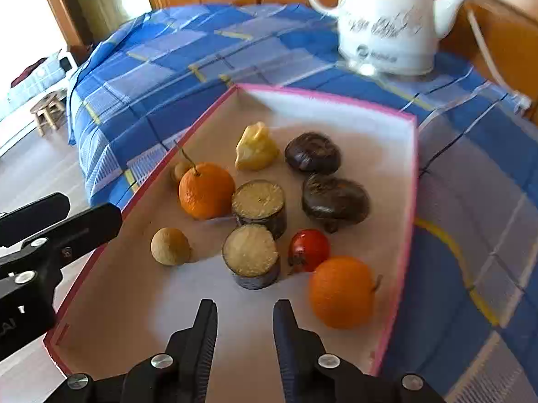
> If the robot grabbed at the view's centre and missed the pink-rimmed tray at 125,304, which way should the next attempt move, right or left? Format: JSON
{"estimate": "left"}
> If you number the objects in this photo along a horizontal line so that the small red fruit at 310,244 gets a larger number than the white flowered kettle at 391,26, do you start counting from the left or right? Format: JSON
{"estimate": "right"}
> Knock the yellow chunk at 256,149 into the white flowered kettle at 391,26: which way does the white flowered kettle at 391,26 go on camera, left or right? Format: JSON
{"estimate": "right"}
